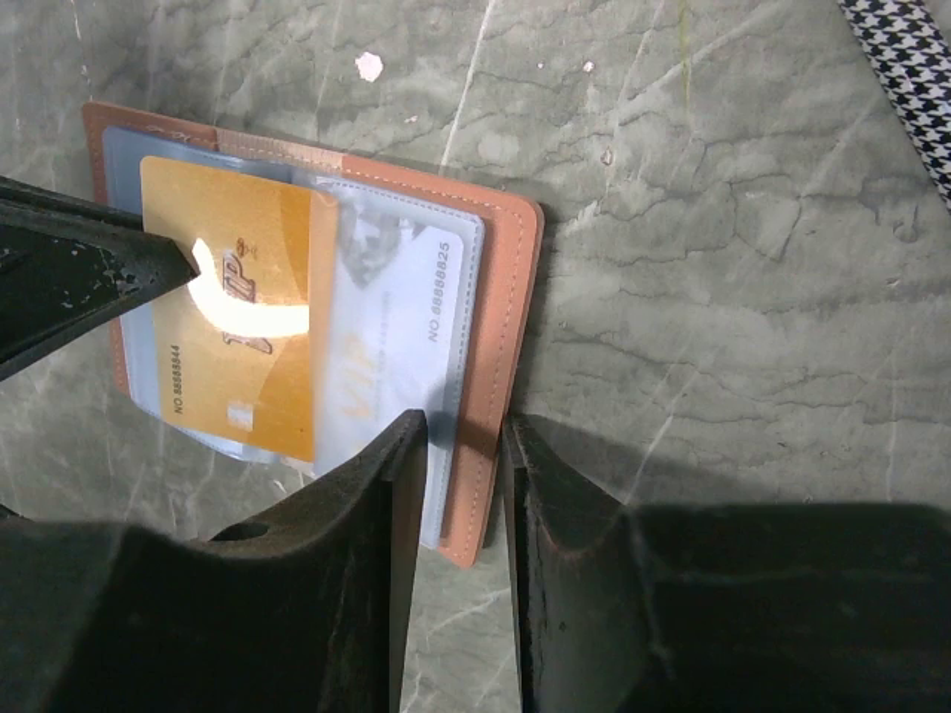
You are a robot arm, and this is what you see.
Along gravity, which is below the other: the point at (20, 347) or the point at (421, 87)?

the point at (421, 87)

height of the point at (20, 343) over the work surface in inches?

2.1 inches

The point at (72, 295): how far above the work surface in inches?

1.7 inches

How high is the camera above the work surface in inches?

4.9 inches

